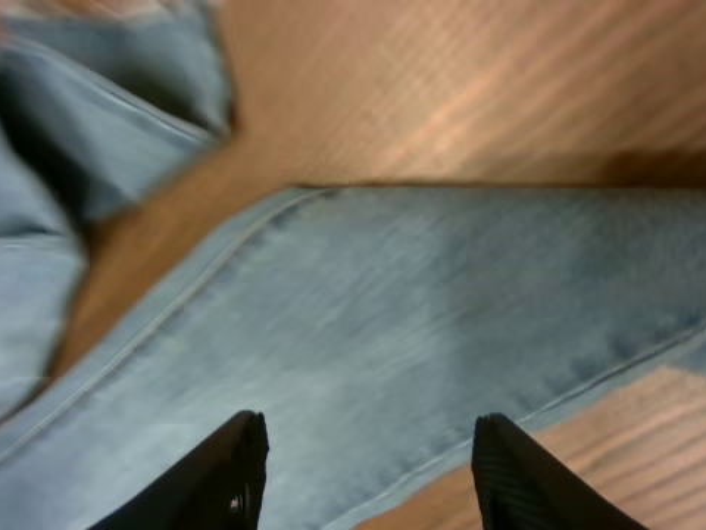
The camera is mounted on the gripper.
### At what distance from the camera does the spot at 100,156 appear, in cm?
25.2 centimeters

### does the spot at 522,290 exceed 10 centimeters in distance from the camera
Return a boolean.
true

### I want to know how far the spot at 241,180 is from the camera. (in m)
0.229 meters

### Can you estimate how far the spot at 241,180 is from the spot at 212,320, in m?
0.082 meters

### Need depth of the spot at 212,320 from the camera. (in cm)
26.4 centimeters

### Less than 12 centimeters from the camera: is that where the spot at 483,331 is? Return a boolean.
false

